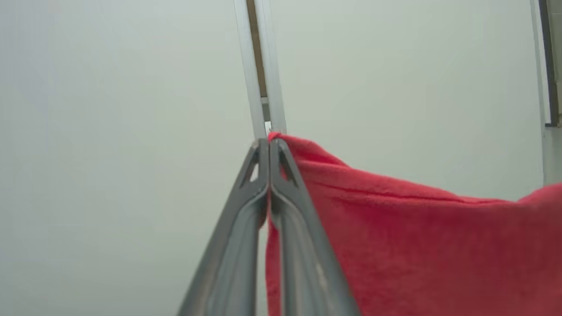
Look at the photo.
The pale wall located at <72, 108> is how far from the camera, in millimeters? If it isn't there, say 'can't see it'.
around 540 millimeters
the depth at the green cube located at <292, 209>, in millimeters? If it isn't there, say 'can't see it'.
can't see it
